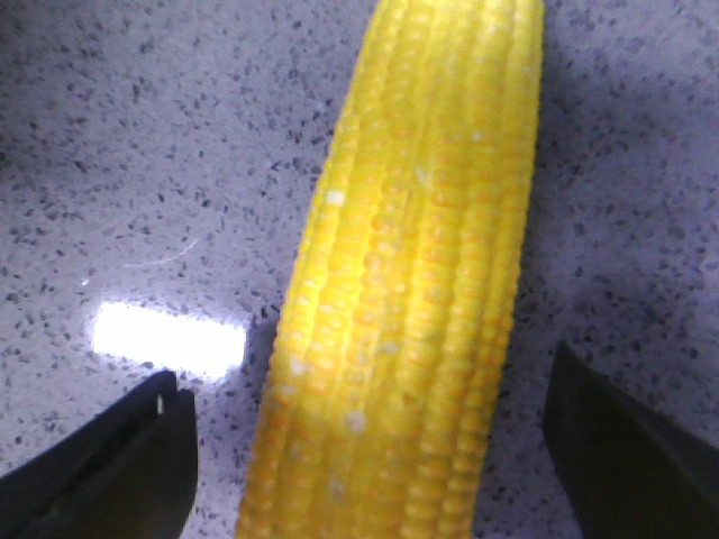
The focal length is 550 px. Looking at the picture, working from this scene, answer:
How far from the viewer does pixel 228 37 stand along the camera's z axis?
0.521 feet

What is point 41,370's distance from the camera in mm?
160

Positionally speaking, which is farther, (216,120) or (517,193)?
(216,120)

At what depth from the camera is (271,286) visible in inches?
6.15

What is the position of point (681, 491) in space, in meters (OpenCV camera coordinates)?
(0.041, 0.030, 0.071)

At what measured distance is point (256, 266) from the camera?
157mm

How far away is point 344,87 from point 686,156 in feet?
0.311

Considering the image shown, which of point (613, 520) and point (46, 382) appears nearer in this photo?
point (613, 520)

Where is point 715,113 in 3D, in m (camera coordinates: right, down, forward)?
(0.097, -0.038, 0.150)

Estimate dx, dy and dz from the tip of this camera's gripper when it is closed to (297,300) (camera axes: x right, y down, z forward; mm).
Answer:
(-16, -22, 2)

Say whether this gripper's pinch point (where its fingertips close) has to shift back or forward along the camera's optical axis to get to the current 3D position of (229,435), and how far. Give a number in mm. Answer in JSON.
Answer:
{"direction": "forward", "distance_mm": 39}

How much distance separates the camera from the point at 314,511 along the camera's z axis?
0.109 m

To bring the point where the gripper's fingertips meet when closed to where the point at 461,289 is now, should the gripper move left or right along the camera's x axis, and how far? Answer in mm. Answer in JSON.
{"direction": "right", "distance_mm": 18}

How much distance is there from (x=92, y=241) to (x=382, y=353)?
0.098 m

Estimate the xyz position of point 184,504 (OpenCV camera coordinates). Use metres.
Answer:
(-0.035, 0.050, 0.113)

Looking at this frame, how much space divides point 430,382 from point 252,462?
4.3 cm

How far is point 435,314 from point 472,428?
0.082 ft

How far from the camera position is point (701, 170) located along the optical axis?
0.150m

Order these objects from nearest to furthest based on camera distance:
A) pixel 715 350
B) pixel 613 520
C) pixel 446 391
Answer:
pixel 613 520
pixel 446 391
pixel 715 350

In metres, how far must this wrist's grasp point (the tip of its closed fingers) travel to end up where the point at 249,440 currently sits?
0.055

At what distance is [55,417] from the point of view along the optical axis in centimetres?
15.9

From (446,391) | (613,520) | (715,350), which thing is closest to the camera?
(613,520)

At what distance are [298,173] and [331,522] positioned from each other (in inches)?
3.55

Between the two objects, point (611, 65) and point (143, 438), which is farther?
point (611, 65)

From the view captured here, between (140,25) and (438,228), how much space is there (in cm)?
11.1

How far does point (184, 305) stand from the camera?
0.158m

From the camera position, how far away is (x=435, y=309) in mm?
110
